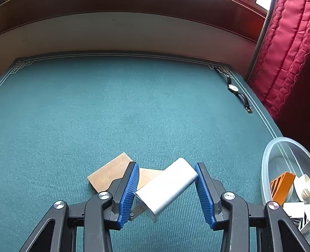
the silver metal block near (166, 189) depth estimate: 99 millimetres
viewer distance to the wristwatch near (237, 91): 362 millimetres
distance the silver metal block near (166, 189) to the wristwatch near (237, 91): 363 millimetres
